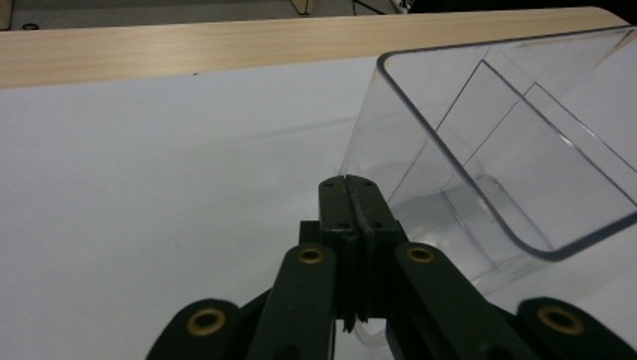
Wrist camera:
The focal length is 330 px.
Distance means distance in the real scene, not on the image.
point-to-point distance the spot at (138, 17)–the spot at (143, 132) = 153.0 centimetres
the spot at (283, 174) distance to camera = 18.4 centimetres
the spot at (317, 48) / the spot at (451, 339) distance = 29.3 centimetres
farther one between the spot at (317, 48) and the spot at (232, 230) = the spot at (317, 48)
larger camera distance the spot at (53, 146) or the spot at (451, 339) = the spot at (53, 146)
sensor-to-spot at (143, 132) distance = 18.4 centimetres
